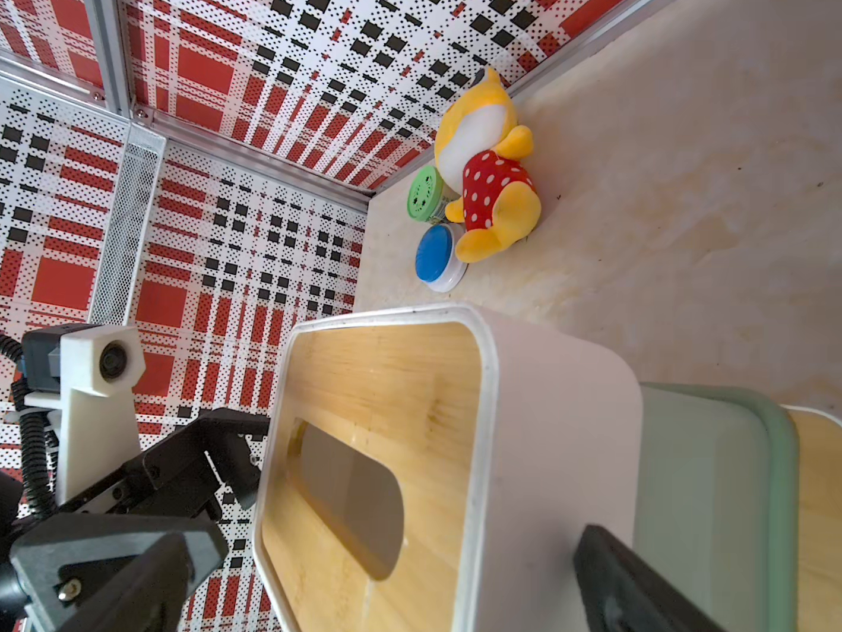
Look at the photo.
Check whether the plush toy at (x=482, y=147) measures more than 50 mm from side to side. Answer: yes
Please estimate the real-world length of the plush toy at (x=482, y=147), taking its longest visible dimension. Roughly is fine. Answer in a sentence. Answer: Based on the photo, the length of the plush toy at (x=482, y=147) is estimated at 166 mm.
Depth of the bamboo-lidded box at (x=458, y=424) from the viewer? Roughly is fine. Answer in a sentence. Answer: The z-distance from the camera to the bamboo-lidded box at (x=458, y=424) is 97 mm.
